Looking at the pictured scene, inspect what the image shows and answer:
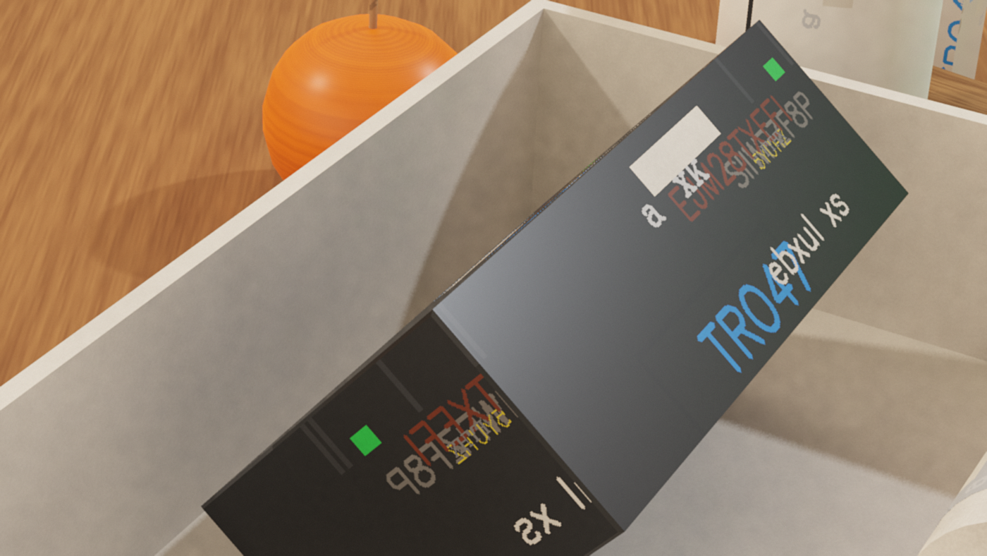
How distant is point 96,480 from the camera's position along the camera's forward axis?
52.6 centimetres

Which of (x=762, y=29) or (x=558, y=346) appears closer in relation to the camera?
(x=558, y=346)

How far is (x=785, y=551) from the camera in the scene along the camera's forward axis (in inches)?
22.59

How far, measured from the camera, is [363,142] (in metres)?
0.60

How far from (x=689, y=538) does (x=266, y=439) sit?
112 millimetres

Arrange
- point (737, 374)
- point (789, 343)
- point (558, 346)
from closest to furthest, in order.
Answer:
point (558, 346) → point (737, 374) → point (789, 343)

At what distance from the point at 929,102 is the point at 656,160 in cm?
13.4

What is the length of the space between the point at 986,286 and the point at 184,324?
23.5cm

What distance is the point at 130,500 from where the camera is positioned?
54.3 cm

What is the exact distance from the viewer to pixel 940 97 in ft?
2.46

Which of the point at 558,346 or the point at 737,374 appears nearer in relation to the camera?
the point at 558,346

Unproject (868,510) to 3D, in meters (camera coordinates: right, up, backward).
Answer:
(0.096, -0.060, -0.590)

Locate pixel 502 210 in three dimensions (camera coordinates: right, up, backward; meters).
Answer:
(0.003, 0.020, -0.690)

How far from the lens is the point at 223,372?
22.25 inches

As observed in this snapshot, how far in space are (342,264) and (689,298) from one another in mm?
126

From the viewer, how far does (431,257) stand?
0.65 metres

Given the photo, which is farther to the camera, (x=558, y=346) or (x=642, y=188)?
(x=642, y=188)

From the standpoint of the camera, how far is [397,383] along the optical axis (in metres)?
0.47

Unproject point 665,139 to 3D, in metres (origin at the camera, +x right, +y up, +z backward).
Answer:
(0.040, 0.032, -0.537)

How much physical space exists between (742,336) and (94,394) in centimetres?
14.6

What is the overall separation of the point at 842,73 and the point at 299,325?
0.18 metres

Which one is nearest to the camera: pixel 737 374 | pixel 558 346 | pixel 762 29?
pixel 558 346

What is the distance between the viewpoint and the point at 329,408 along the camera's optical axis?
48.3 centimetres
